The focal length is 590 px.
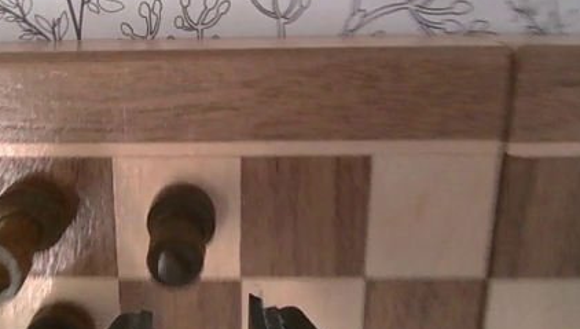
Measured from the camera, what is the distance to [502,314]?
0.504 ft

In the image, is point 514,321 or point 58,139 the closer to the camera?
point 58,139

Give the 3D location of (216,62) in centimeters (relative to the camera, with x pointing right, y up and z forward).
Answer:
(-1.6, 2.2, 12.7)

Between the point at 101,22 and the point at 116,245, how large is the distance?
0.184ft

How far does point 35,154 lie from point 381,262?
85 millimetres

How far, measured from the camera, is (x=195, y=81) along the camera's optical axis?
0.127 m

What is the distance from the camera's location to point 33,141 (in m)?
0.127

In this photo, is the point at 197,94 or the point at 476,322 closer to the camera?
the point at 197,94

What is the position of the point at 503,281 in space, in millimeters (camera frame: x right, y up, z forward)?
(50, -28, 151)

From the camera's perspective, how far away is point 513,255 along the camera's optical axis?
149 mm

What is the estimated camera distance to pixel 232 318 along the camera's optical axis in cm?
14.6

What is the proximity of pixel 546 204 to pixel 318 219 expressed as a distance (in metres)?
0.052

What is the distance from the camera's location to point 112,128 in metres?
0.128

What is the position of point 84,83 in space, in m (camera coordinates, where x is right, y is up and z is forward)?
(-0.045, 0.018, 0.124)

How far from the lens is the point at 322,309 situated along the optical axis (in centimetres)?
14.8

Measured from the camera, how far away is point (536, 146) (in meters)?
0.141

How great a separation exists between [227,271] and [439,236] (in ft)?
0.165

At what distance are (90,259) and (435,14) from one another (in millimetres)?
105

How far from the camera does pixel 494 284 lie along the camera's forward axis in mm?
151
